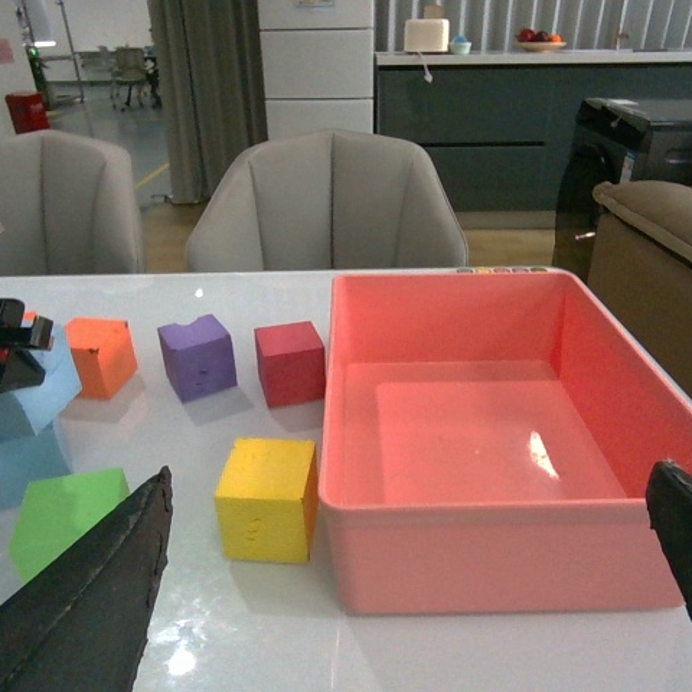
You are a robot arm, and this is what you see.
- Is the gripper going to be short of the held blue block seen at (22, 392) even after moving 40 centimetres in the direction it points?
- no
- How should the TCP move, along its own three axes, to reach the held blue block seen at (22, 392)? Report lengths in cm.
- It's 22.5 centimetres to the left, 14.8 centimetres down and 24.6 centimetres forward.
